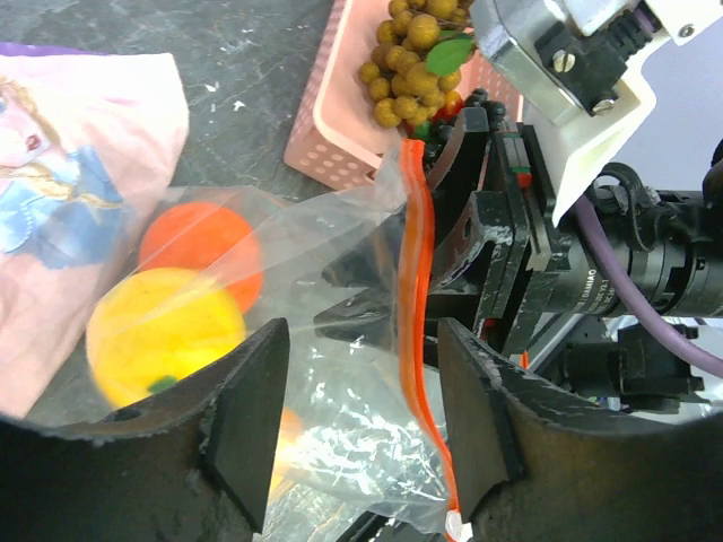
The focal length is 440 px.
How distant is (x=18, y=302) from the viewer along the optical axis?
0.831ft

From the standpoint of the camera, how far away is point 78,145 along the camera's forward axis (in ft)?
0.873

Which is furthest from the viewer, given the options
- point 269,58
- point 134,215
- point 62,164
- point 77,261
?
point 269,58

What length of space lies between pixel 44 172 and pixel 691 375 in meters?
0.525

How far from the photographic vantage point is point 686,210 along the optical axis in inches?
6.85

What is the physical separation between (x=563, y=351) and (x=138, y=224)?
472 mm

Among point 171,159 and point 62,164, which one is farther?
point 171,159

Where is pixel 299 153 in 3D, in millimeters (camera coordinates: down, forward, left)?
(-96, 360, 56)

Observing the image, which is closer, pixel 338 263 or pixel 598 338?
pixel 338 263

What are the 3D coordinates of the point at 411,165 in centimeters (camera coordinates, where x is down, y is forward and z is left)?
(-4.7, 19.9, -2.0)

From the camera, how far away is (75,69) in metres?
0.292

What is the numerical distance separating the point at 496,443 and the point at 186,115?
1.111 ft

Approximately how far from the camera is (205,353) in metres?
0.218

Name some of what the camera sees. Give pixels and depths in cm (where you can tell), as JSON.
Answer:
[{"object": "pink basket", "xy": [333, 125]}, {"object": "orange", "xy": [201, 242], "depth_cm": 27.3}, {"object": "yellow fruit", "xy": [164, 332], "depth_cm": 21.6}]

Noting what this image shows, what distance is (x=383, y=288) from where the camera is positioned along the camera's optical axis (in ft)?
0.670

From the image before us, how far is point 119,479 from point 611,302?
185mm

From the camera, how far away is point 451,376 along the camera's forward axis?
0.410 feet

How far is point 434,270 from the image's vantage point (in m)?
0.179
